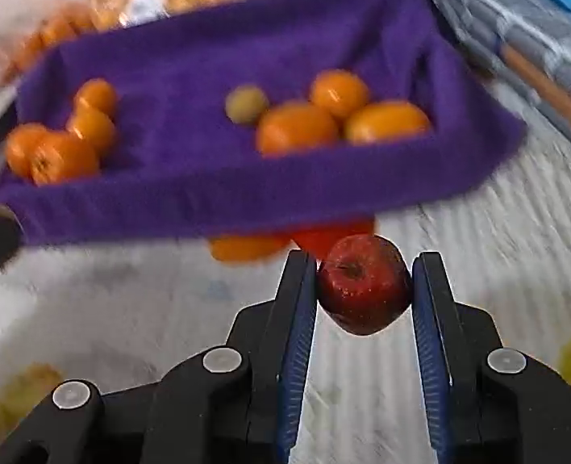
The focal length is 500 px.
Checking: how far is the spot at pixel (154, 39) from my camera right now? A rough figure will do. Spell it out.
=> Fifteen inches
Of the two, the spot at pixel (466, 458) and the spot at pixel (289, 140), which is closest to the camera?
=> The spot at pixel (466, 458)
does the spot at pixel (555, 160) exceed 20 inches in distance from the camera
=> No
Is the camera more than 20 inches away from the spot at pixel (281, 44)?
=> No
